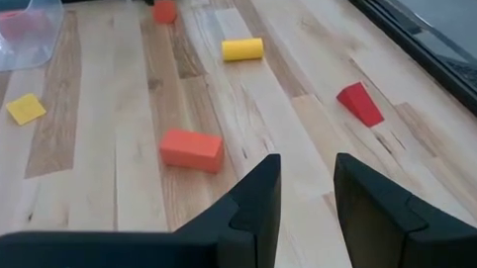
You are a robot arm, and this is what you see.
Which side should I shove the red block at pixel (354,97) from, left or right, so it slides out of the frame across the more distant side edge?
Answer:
Right.
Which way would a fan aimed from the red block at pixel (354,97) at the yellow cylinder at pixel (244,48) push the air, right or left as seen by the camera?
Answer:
Left.
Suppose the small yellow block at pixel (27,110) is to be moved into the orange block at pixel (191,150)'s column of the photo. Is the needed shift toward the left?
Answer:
No.
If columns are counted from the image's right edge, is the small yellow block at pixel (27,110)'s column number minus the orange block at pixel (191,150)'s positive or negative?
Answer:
Positive.
